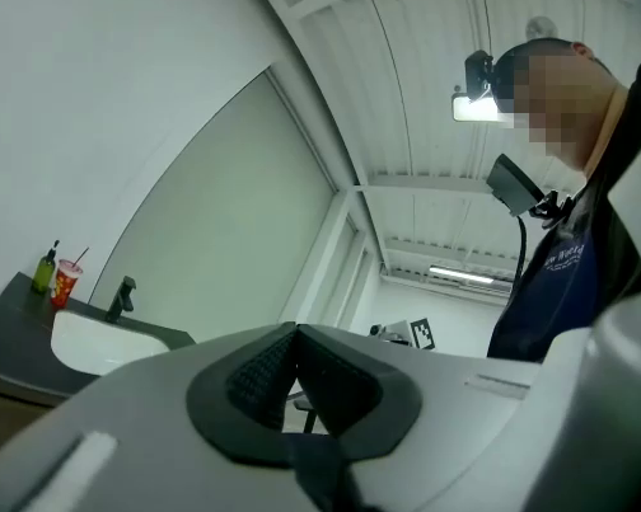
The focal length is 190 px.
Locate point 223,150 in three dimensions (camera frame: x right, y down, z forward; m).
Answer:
(-0.601, -0.658, 0.990)

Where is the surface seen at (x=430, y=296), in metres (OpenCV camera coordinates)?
(2.666, 1.020, 4.424)

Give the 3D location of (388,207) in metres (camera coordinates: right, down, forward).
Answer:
(1.040, -0.712, 2.796)

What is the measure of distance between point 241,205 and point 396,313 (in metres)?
4.414

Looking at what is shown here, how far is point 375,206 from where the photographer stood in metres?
2.682

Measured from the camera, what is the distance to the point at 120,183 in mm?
470

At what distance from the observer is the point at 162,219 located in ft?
2.597

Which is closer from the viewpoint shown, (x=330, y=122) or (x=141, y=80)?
(x=141, y=80)

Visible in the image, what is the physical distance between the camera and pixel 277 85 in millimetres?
1151

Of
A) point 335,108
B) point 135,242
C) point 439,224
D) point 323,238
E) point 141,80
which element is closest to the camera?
point 141,80

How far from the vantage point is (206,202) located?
0.992 m

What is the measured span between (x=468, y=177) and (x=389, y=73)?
1.363 meters

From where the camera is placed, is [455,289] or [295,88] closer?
[295,88]

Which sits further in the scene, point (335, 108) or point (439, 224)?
point (439, 224)

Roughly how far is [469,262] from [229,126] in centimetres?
387.4

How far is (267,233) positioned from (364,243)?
1.975 m

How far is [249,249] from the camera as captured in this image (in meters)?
1.373

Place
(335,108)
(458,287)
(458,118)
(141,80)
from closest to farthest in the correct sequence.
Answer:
(141,80)
(458,118)
(335,108)
(458,287)

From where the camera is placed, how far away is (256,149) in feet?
3.937

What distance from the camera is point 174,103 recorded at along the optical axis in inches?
21.32

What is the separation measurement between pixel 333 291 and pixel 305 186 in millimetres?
1686

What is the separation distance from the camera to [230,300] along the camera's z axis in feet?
4.298

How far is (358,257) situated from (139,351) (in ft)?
9.341
